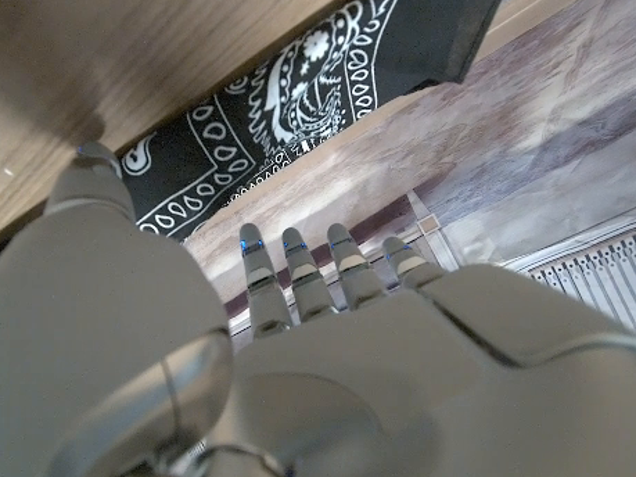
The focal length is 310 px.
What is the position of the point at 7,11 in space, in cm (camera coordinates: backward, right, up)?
(-5.7, -6.7, 4.5)

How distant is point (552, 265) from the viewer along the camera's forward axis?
20.37 inches

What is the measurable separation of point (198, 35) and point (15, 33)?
0.169ft

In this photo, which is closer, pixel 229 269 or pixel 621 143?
pixel 621 143

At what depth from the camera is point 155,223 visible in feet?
0.490

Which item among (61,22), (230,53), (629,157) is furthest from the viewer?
(629,157)

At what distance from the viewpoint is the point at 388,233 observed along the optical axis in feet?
1.856

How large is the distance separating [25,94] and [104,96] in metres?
0.024

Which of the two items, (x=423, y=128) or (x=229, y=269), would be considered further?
(x=229, y=269)

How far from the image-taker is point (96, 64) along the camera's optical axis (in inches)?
3.31

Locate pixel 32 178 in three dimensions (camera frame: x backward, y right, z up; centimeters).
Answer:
(-11.4, -12.2, 2.4)

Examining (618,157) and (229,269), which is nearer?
(618,157)

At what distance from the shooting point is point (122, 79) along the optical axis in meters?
0.096

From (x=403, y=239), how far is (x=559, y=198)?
0.689 ft

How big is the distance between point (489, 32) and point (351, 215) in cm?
29.8

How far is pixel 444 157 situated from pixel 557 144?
0.141m

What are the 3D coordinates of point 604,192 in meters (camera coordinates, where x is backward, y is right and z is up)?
(-0.492, 0.384, 0.058)

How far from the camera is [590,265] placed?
509mm

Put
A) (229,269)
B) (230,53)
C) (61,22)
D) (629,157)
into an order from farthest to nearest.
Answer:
(229,269)
(629,157)
(230,53)
(61,22)

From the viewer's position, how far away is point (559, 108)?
0.503m

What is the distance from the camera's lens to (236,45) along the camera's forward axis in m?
0.116

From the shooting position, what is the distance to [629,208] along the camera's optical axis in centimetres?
48.8

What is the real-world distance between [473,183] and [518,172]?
0.059 m
